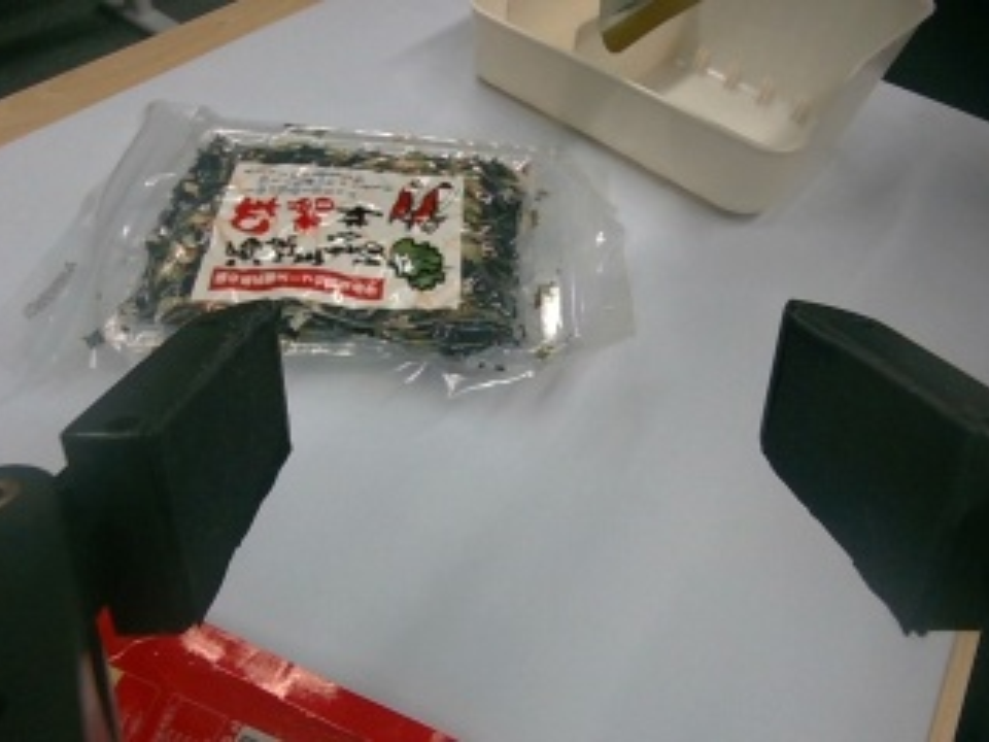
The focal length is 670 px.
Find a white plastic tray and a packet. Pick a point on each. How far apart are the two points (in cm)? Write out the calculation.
White plastic tray: at (724, 100), depth ≈ 44.7 cm
Packet: at (428, 245), depth ≈ 32.2 cm
Gap in the image plane ≈ 22.3 cm
Depth gap = 44.7 − 32.2 = 12.5 cm
Straight-line distance = √(gap in the image plane² + depth gap²) = √(22.3² + 12.5²) = 25.6 cm
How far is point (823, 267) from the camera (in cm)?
36.4
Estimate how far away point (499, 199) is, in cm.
35.3
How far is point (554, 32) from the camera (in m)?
0.434
